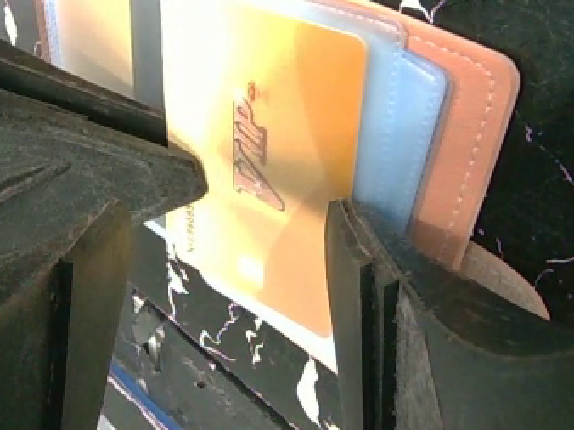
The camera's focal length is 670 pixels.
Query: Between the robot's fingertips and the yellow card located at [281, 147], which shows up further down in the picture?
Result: the robot's fingertips
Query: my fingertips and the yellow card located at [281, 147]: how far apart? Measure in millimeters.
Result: 19
